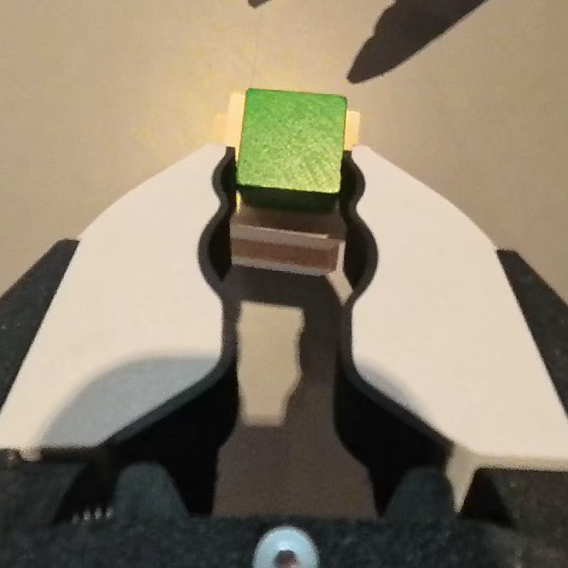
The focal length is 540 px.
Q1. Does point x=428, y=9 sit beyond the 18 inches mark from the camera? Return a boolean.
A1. False

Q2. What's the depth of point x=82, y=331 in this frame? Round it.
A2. 3 inches

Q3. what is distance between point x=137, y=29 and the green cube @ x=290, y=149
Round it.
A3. 6 inches

